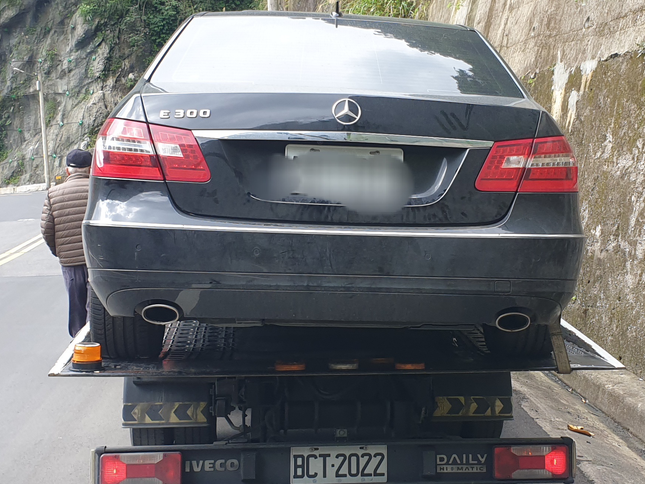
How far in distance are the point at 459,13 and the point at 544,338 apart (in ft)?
33.3

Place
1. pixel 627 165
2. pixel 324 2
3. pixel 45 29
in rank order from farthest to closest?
pixel 45 29, pixel 324 2, pixel 627 165

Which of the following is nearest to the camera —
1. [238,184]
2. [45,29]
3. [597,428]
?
[238,184]

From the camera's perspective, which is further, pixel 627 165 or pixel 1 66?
pixel 1 66

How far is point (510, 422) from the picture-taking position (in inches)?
207

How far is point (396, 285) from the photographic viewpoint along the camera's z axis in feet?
10.2

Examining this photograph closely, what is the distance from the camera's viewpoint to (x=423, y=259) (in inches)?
122

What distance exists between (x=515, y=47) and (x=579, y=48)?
2211 mm

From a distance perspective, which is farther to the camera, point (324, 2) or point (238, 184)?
point (324, 2)

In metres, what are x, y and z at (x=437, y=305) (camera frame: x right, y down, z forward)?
(0.39, 0.22, 3.16)

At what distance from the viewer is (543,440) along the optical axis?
3616mm

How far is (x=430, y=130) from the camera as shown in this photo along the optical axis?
319cm

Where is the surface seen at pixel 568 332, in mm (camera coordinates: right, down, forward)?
(1072, 393, 4033)

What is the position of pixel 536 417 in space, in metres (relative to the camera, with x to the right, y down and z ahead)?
(1.26, 1.03, 5.49)

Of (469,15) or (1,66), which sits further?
(1,66)

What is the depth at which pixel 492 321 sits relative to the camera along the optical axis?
10.5 feet

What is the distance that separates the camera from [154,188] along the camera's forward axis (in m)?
3.16

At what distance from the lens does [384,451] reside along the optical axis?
3511mm

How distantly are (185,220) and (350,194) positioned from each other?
551 mm

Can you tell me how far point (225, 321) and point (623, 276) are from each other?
402cm

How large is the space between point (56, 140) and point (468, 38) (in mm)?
53442

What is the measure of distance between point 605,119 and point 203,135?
4.89 meters

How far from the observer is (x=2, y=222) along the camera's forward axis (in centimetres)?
2520
